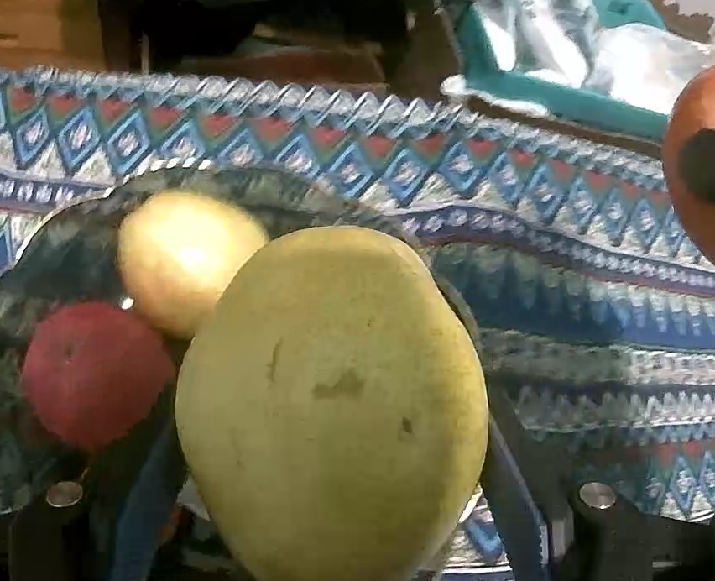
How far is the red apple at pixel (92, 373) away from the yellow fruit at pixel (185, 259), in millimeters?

64 millimeters

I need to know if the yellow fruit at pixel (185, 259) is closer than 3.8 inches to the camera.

no

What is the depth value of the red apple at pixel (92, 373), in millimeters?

189 millimeters

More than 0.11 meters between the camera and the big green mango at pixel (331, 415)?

no

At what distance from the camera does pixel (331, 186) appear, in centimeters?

31.7 centimeters

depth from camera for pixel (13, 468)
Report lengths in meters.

0.194 meters

